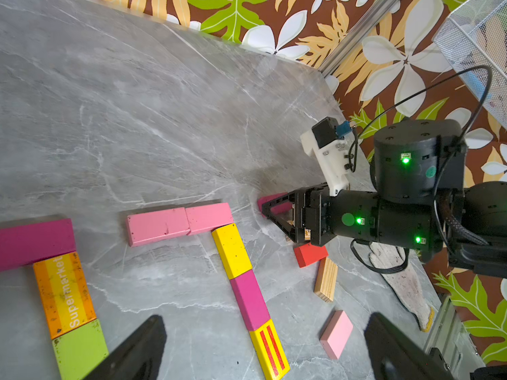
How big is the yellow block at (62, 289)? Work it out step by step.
True span ≈ 5.6 cm
Opposite edges: (53, 257), (74, 328)
Apparent span = √((74 − 53)² + (328 − 257)²) = 74 px
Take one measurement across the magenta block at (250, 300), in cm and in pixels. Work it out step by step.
True span ≈ 3.1 cm
Opposite edges: (238, 305), (262, 296)
Apparent span = √((262 − 238)² + (305 − 296)²) = 26 px
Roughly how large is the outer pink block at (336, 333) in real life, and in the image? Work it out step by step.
True span ≈ 6.2 cm
Opposite edges: (327, 353), (346, 314)
Apparent span = √((346 − 327)² + (353 − 314)²) = 43 px
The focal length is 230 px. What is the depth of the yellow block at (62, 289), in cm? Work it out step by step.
Distance from the camera = focal length × true span / apparent span = 230 × 5.6 / 74 = 17.4 cm
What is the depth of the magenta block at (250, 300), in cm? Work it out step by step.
Distance from the camera = focal length × true span / apparent span = 230 × 3.1 / 26 = 27.4 cm
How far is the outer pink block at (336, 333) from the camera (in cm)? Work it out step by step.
Distance from the camera = focal length × true span / apparent span = 230 × 6.2 / 43 = 33.2 cm
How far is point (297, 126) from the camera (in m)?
0.515
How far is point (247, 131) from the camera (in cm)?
41.2
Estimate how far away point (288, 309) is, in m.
0.317
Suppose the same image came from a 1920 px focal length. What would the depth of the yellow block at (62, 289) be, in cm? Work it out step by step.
Distance from the camera = focal length × true span / apparent span = 1920 × 5.6 / 74 = 145.3 cm
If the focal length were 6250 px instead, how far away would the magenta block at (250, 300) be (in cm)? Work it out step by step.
Distance from the camera = focal length × true span / apparent span = 6250 × 3.1 / 26 = 745.2 cm
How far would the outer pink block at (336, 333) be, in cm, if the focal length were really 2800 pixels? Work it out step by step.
Distance from the camera = focal length × true span / apparent span = 2800 × 6.2 / 43 = 403.7 cm
